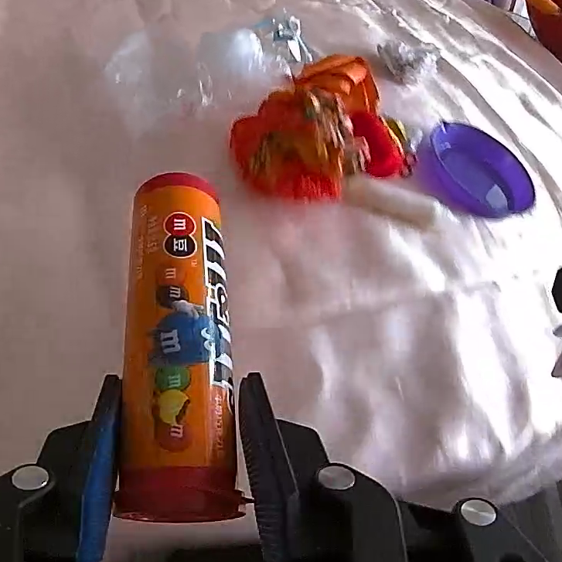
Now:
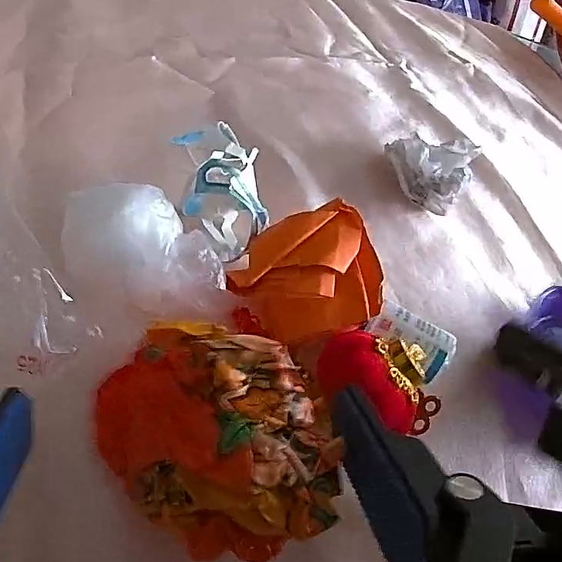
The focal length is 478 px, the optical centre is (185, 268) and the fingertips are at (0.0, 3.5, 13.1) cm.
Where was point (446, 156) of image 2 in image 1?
[417, 50]
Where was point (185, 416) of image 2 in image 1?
[281, 115]
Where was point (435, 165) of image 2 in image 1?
[409, 54]
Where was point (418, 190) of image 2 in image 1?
[399, 68]
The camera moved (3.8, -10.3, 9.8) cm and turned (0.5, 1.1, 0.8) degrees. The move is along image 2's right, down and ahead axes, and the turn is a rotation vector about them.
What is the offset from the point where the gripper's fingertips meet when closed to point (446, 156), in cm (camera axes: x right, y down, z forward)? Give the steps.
In image 1: (417, 50)
Lens distortion: too large to triangulate
Estimated depth ≈ 18.8 cm
Right of the camera ≈ 11.8 cm
Down from the camera ≈ -5.1 cm
From the fingertips = (right, down, depth) - fingertips = (11.8, -5.1, 18.8) - (0.0, 3.5, 13.1) = (11.8, -8.6, 5.7) cm
Is that point where the fingertips would close? no
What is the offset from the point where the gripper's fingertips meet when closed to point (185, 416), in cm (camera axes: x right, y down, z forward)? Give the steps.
In image 1: (281, 115)
Lens distortion: too large to triangulate
Estimated depth ≈ 10.1 cm
Right of the camera = (x - centre x) × depth / focal length = (185 - 185) × 10.1 / 478 = 0.0 cm
Down from the camera = (y - centre y) × depth / focal length = (416 - 268) × 10.1 / 478 = 3.1 cm
From the fingertips = (right, down, depth) - fingertips = (0.0, 3.1, 10.1) - (0.0, 3.5, 13.1) = (0.0, -0.4, -3.0) cm
Is that point where the fingertips would close? maybe
